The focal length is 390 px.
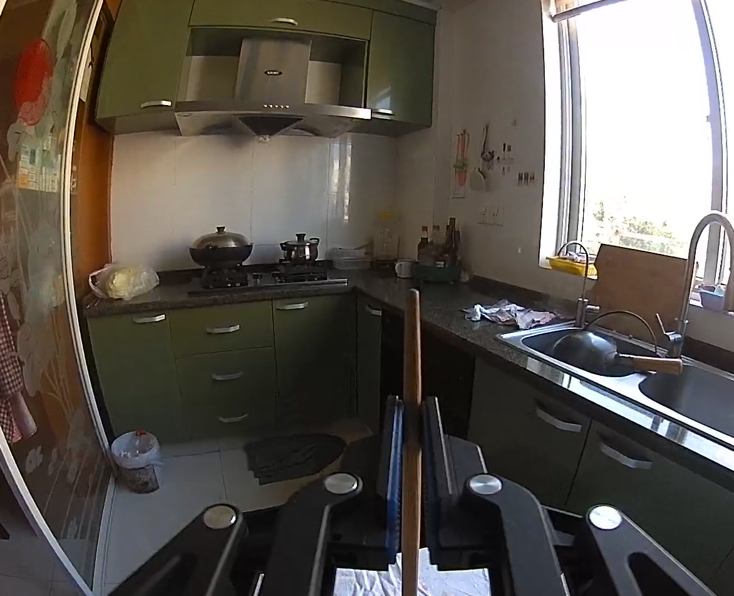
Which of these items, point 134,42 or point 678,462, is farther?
point 134,42

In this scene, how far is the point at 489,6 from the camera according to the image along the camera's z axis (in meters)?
1.49

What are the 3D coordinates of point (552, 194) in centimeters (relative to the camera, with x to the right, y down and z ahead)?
(74.7, -43.4, 141.4)

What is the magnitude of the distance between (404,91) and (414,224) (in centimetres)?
76.5

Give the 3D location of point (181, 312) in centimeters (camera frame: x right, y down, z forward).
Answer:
(-79.3, 5.3, 151.3)

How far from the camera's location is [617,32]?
1.01m

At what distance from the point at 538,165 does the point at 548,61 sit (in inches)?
19.10

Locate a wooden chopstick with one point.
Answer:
(411, 381)

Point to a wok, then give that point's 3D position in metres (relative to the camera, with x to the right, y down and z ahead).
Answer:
(595, 349), at (0.589, 0.132, 0.869)

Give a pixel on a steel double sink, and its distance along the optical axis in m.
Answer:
[714,406], 0.659 m

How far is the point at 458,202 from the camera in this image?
75.12 inches

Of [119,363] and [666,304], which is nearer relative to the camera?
[666,304]

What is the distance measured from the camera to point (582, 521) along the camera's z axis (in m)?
0.06

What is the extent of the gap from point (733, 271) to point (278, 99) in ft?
6.26

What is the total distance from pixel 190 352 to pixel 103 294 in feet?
1.61

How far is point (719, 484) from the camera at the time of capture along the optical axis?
0.36 meters

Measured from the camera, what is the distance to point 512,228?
1.59 meters

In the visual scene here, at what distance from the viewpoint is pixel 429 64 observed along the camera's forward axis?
186.3 centimetres

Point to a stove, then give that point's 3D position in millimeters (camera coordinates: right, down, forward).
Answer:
(263, 277), at (-512, -101, 1856)

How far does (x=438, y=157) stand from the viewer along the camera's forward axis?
1.98 metres

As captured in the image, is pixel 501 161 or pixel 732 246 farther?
pixel 501 161
